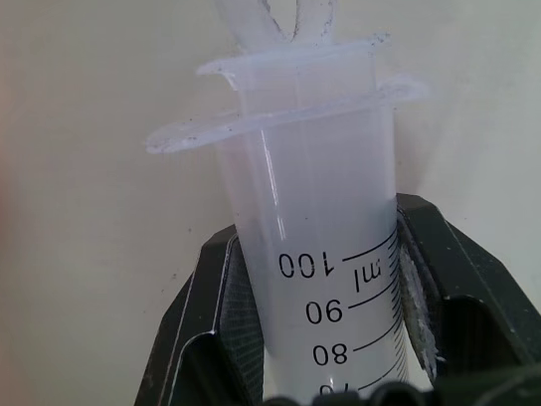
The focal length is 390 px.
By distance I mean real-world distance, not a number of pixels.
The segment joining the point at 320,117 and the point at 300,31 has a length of 0.016 m.
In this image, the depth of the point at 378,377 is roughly 0.085 m.
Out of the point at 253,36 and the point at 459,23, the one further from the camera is the point at 459,23.
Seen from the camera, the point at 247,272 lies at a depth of 0.084 m.
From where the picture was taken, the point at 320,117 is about 0.069 m away.
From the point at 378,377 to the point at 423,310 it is 0.024 m.
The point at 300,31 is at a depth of 0.070 m.
